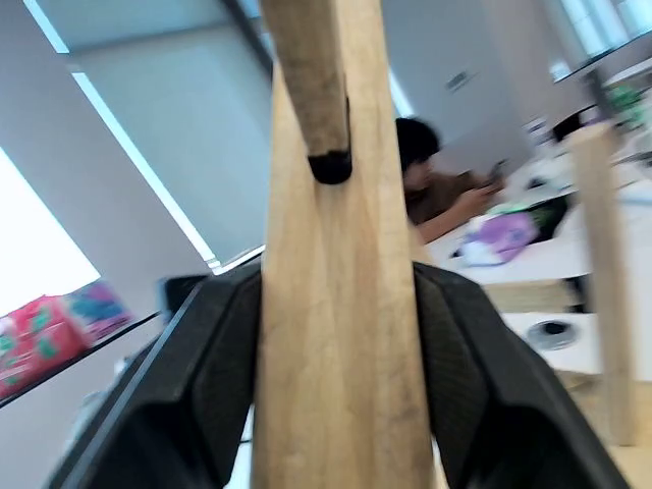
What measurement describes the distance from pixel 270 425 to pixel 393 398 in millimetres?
31

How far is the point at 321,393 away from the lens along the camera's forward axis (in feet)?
0.248

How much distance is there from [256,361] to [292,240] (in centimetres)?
3.4

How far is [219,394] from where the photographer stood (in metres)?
0.062

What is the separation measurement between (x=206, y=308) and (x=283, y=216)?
36 millimetres

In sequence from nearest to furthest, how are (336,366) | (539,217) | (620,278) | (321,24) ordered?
(321,24), (336,366), (620,278), (539,217)

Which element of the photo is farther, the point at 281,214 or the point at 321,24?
the point at 281,214

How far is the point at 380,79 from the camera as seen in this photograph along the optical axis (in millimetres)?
101

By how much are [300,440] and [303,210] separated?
2.37 inches

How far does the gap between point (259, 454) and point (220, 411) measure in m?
0.021

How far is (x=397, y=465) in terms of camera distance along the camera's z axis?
2.72 inches

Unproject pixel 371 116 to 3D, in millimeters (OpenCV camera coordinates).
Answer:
(13, -45, 97)

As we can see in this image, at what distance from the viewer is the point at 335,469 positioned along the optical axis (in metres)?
0.071

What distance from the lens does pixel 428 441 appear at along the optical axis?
0.228ft

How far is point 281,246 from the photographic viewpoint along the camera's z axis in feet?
0.292

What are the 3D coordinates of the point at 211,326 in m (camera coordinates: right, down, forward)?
(-0.024, 0.014, 0.063)

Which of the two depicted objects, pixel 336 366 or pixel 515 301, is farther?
pixel 515 301

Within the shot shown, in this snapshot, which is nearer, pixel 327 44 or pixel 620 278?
pixel 327 44

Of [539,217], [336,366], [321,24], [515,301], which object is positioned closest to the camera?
[321,24]

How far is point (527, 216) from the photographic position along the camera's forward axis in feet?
1.988

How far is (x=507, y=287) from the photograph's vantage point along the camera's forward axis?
24.5cm

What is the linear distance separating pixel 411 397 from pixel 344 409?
1.6cm

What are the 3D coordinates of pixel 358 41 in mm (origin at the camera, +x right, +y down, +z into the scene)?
(9, -74, 106)
